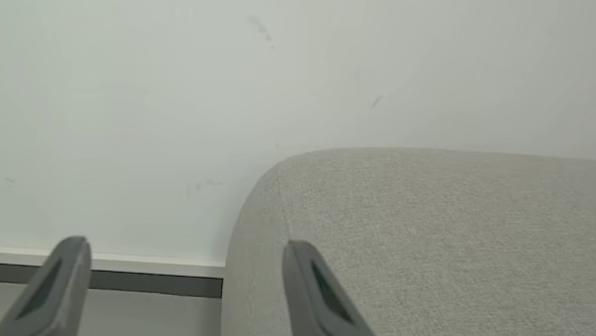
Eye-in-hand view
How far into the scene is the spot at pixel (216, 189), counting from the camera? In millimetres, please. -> 689mm
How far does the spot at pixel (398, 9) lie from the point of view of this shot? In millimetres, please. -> 607mm
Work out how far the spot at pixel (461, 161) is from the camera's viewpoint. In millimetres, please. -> 505mm
